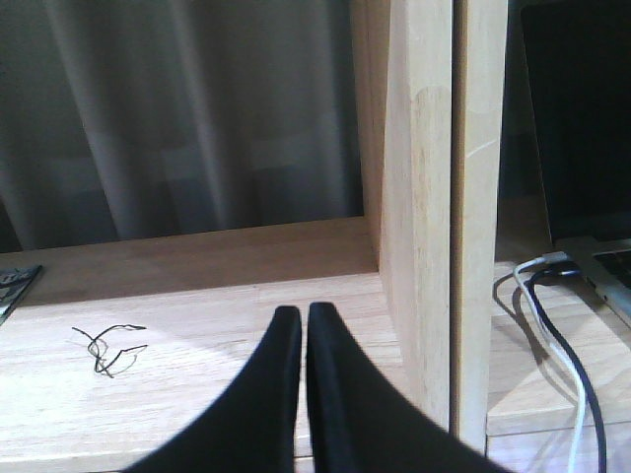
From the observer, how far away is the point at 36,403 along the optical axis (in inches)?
13.48

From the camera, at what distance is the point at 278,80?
0.590m

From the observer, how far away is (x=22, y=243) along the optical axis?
0.653 m

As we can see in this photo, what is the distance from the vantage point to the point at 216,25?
1.827ft

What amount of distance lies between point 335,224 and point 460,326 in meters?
0.300

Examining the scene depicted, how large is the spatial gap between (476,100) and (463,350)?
0.138 meters

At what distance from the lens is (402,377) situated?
32.2cm

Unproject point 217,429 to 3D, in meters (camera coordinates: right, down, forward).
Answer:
(-0.012, 0.030, 0.068)

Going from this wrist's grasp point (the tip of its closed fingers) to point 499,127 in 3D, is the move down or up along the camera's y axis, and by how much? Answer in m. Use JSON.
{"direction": "up", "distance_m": 0.071}

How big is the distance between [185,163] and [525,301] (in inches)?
16.94

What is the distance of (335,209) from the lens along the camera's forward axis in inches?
25.16

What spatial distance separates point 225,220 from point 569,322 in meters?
0.420

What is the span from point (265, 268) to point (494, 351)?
223 mm

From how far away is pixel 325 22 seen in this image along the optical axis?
0.559 meters

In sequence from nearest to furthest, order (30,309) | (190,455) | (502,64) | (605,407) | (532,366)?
(190,455) → (502,64) → (605,407) → (532,366) → (30,309)

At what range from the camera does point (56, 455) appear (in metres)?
0.297

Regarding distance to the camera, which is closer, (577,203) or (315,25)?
(577,203)

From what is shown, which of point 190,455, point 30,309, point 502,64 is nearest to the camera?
point 190,455

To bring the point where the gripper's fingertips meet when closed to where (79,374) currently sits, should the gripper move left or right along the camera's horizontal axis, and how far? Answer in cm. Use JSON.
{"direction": "left", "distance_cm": 16.7}

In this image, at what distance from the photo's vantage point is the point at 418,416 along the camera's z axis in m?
0.072

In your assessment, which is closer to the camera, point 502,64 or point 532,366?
point 502,64

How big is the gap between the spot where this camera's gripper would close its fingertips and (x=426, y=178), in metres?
0.131

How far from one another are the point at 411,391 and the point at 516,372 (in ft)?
0.237

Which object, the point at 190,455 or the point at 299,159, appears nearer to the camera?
the point at 190,455

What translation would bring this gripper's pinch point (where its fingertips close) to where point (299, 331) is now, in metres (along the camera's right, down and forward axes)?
(-0.001, -0.006, -0.019)

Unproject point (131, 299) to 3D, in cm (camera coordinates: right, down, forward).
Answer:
(-16.2, 7.8, 46.0)

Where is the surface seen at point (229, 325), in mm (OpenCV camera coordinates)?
(-62, 90, 402)
